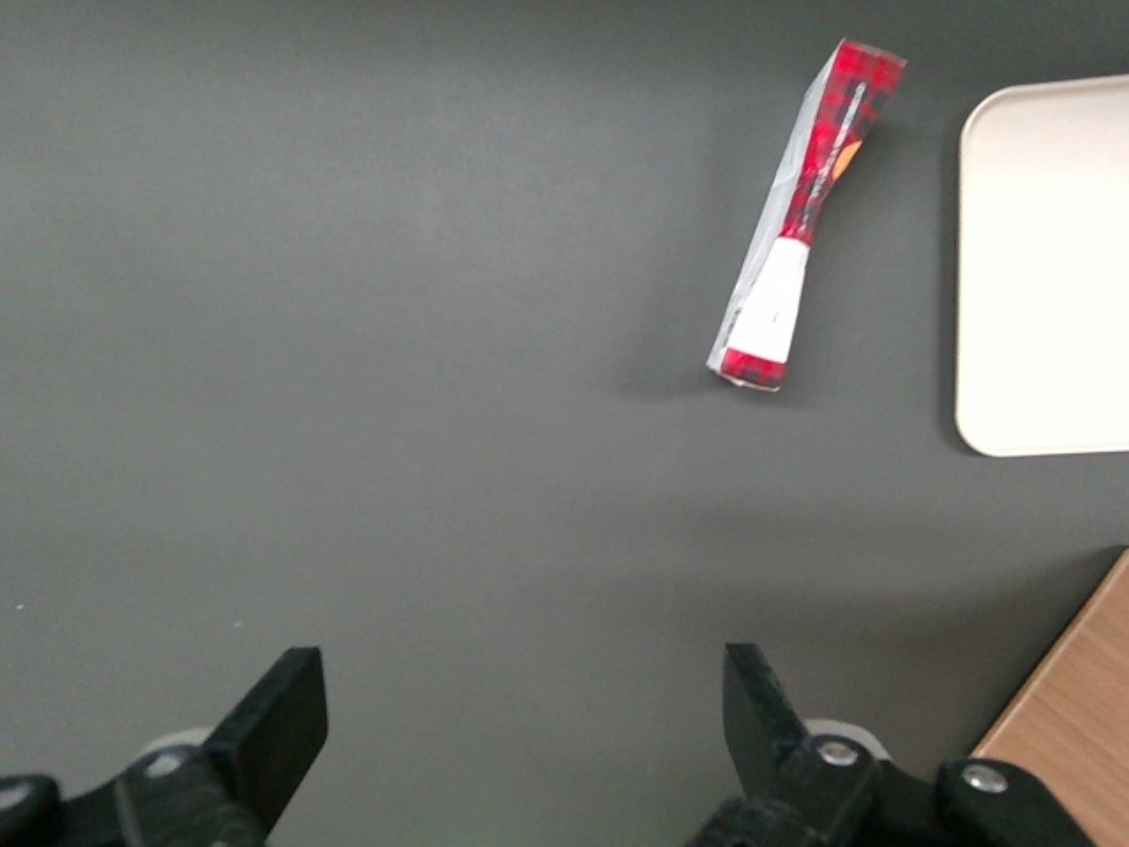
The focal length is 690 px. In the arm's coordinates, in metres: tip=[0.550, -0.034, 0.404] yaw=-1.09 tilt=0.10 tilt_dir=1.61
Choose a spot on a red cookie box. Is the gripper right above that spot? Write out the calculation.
Red cookie box: pixel (807, 219)
Going straight down, the gripper lands at: (595, 437)
Gap right in the picture ≈ 0.132 m
Gap up in the picture ≈ 0.147 m
Picture right, in the arm's axes = (cos(yaw), sin(yaw)) = (cos(-1.09), sin(-1.09)) = (0.462, -0.887)
Picture up, in the arm's axes = (-sin(yaw), cos(yaw)) = (0.887, 0.462)
Move = gap right * picture right + gap up * picture up = 0.132 * (0.462, -0.887) + 0.147 * (0.887, 0.462) = (0.191, -0.049) m
Goal = tip + move = (0.550, -0.034) + (0.191, -0.049) = (0.741, -0.083) m
Distance to move = sqrt(0.191^2 + (-0.049)^2) = 0.197 m
Lined up (within 0.02 m)? 0.197 >= 0.02, so no
